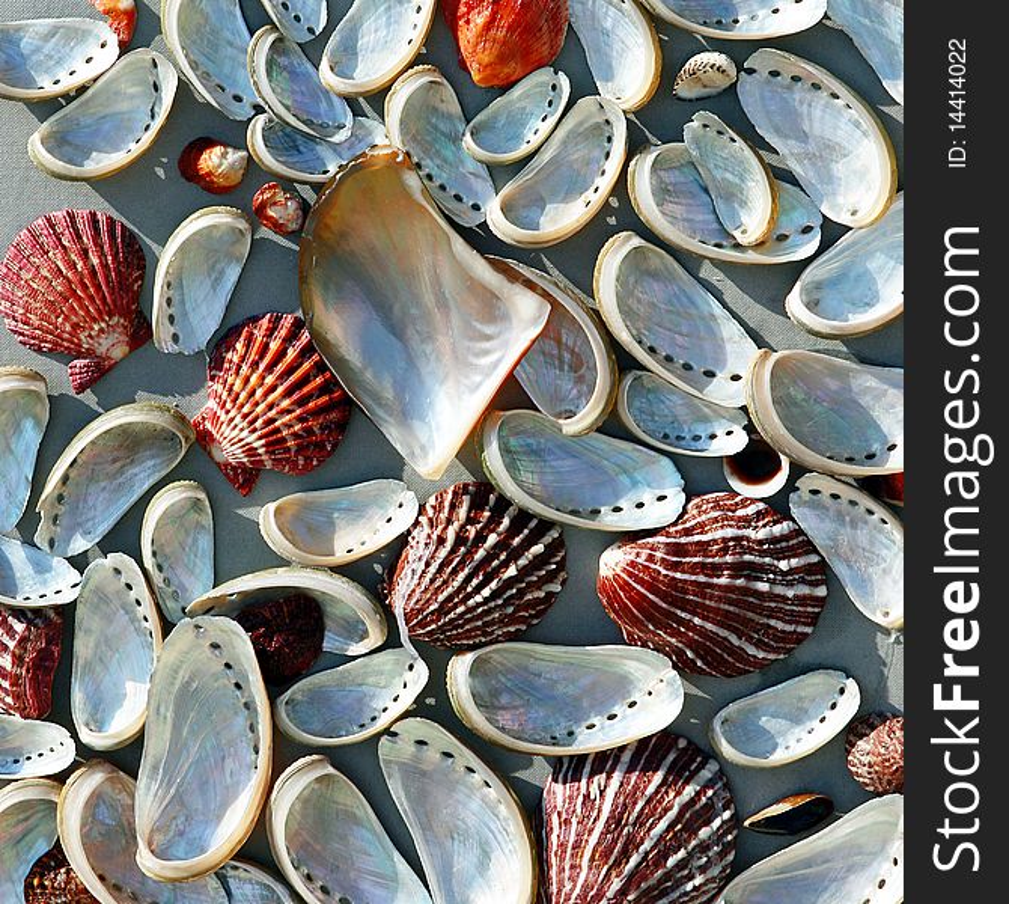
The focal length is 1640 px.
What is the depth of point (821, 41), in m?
0.361
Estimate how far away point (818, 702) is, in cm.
36.3
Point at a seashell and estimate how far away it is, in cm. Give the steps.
Pixel: (408, 311)
Opposite edges: (348, 166), (463, 440)
Span in the image = √((463 - 348)² + (440 - 166)²) = 297 px
Actual span ≈ 6.6 cm
Distance from the camera = focal length × actual span / span in the image = 1640 × 6.6 / 297 = 36.4 cm
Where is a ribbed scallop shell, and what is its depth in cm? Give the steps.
Pixel: (716, 586)
Opposite edges: (598, 589), (824, 580)
Span in the image = √((824 - 598)² + (589 - 580)²) = 226 px
Actual span ≈ 5.0 cm
Distance from the camera = focal length × actual span / span in the image = 1640 × 5.0 / 226 = 36.3 cm
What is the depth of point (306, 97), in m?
0.367
